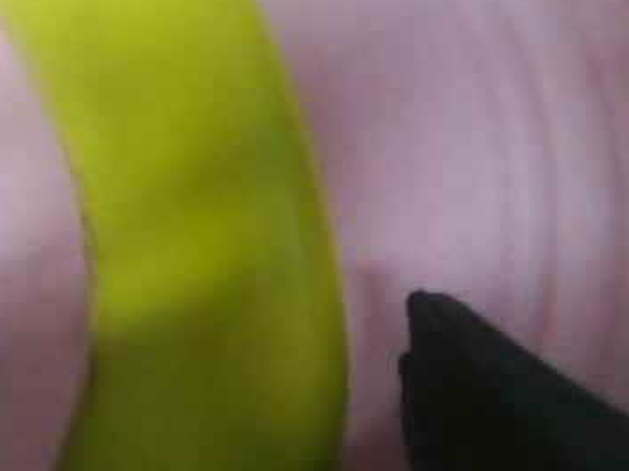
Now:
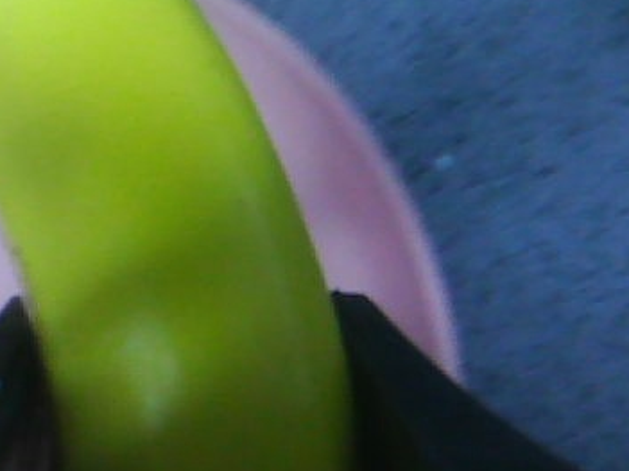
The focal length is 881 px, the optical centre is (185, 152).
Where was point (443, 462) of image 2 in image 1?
on the gripper
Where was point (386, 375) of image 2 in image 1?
on the gripper
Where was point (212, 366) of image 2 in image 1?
moved
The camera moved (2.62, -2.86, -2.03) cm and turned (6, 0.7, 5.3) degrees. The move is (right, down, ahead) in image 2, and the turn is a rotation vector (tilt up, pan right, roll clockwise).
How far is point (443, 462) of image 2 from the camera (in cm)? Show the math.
Match in image 1: it moves with the camera, so can't triangulate
Depth by eye ≈ 7.3 cm
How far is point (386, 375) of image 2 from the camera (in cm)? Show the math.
Match in image 1: it moves with the camera, so can't triangulate
Depth by eye ≈ 8.9 cm
